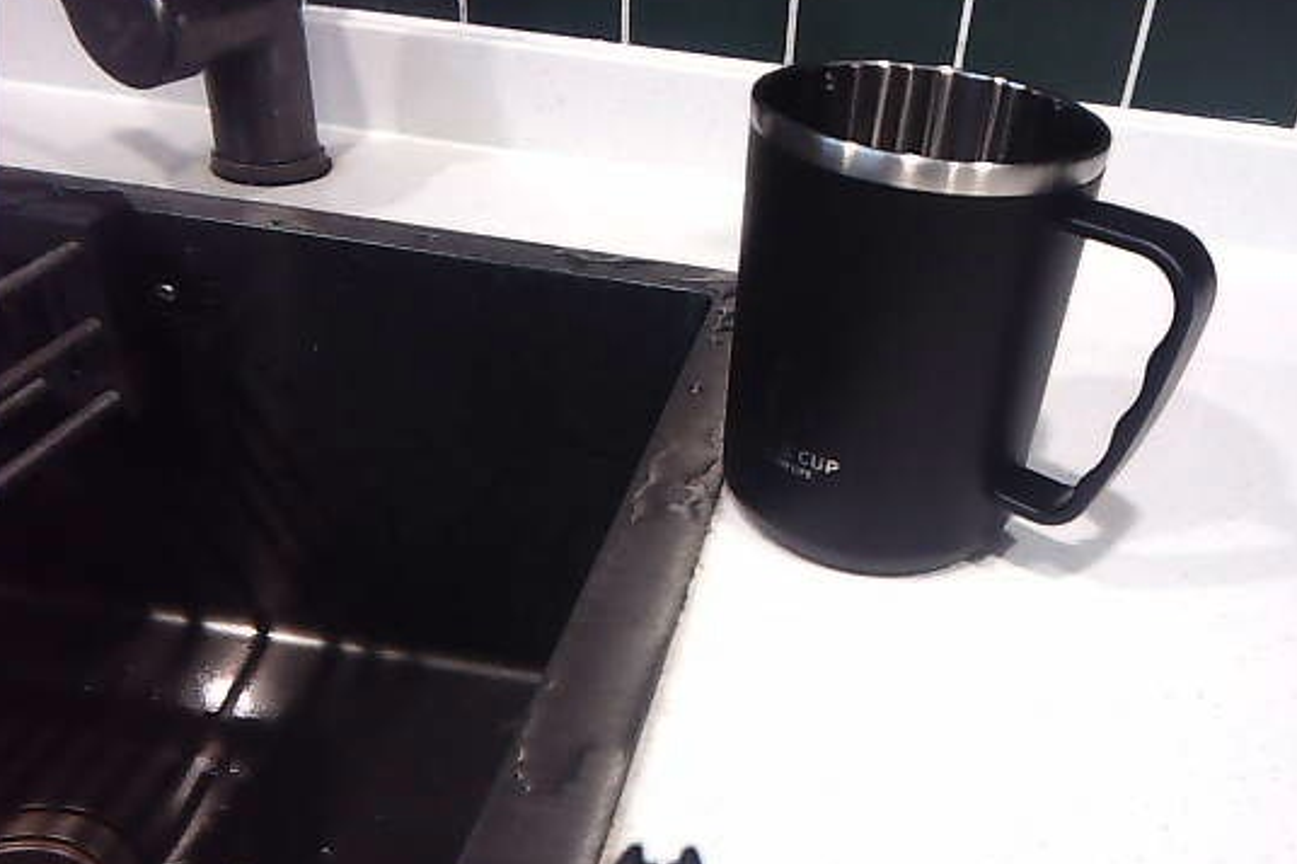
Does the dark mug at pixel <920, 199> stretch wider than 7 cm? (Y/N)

Y.

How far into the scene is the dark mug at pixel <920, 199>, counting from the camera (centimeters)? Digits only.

23

